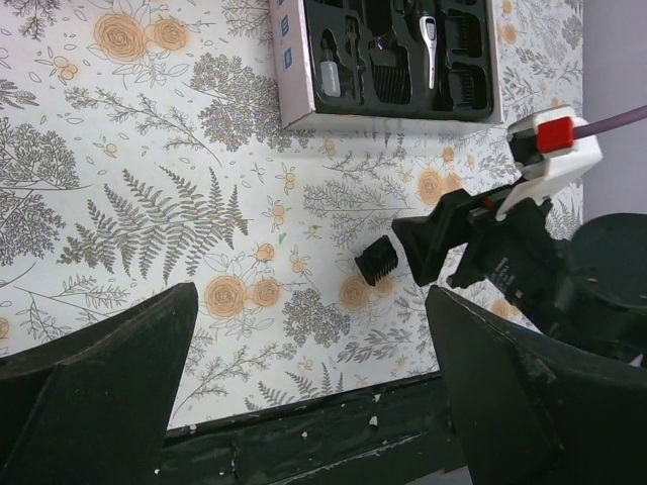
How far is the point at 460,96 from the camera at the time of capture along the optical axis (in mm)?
459

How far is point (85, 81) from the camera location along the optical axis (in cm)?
31.3

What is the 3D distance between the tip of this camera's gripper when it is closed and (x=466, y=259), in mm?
208

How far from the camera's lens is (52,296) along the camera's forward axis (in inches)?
11.89

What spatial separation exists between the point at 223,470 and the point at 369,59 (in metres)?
0.42

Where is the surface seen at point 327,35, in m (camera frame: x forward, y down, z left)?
(0.366, -0.195, -0.011)

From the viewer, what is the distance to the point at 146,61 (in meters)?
0.34

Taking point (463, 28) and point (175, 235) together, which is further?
point (463, 28)

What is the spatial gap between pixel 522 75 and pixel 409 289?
38.8cm

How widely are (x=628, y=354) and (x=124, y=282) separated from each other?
14.37 inches

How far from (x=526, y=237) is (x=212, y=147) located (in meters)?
0.27

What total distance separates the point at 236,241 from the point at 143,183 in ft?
0.31

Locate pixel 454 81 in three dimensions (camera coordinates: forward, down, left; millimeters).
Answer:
(455, -191, -160)

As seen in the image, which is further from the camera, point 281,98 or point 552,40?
point 552,40

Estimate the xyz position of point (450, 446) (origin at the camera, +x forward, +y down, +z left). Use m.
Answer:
(0.520, 0.264, -0.178)

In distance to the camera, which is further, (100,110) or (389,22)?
(389,22)

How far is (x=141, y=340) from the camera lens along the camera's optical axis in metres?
0.10

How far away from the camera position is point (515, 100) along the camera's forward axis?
59.0 cm

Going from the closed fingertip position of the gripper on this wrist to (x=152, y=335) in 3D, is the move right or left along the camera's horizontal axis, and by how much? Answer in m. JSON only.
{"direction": "left", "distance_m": 0.044}

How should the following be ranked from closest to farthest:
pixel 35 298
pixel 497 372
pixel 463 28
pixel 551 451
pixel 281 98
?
pixel 551 451 < pixel 497 372 < pixel 35 298 < pixel 281 98 < pixel 463 28

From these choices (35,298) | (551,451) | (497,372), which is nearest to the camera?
(551,451)

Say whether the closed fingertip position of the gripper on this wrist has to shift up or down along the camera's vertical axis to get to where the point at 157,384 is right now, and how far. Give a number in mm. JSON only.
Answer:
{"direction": "down", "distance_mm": 22}

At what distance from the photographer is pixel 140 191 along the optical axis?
0.33 m

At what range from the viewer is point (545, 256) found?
0.28m

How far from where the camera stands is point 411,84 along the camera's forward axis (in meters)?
0.42

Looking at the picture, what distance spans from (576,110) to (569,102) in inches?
0.95

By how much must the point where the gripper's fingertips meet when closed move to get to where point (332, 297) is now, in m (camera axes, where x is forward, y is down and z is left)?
(0.279, 0.037, -0.019)
